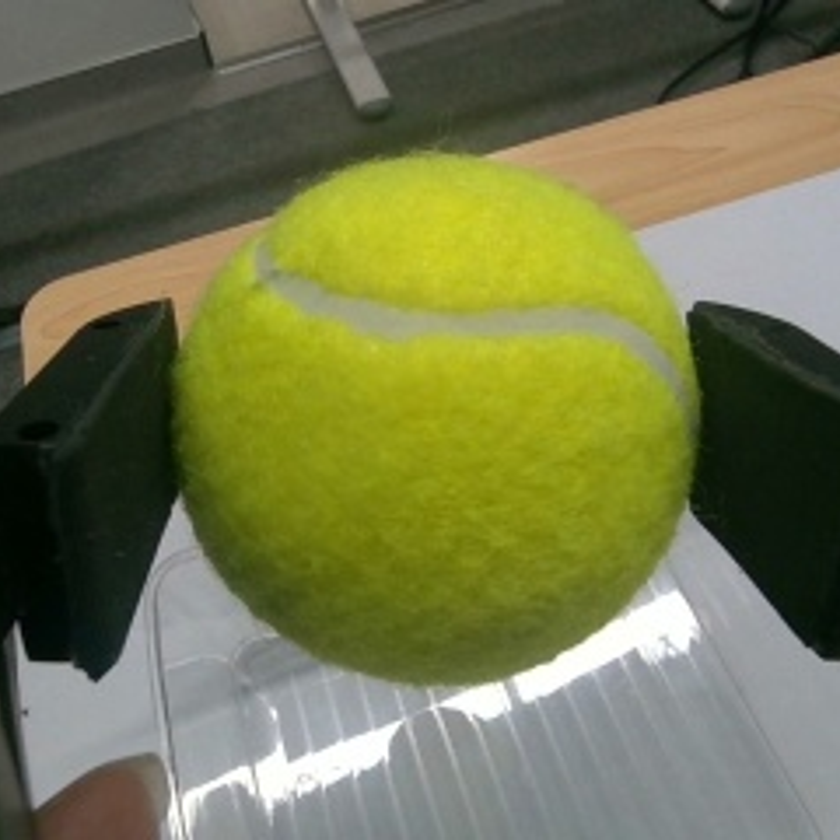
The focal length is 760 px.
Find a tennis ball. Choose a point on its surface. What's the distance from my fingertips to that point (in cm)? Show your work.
Where the fingertips would meet: pixel (415, 387), depth ≈ 10.8 cm
Tennis ball: pixel (435, 411), depth ≈ 6.4 cm
Ahead = object depth - fingertip depth = 6.4 - 10.8 = -4.4 cm
Right of the fingertips ≈ 0.0 cm
Down from the fingertips ≈ 0.4 cm
Total distance = sqrt(ahead^2 + right^2 + down^2) = sqrt((-4.4)^2 + 0.0^2 + 0.4^2) = 4.4 cm
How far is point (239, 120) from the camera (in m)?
1.550
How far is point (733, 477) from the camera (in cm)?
8.9
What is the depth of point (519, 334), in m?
0.064
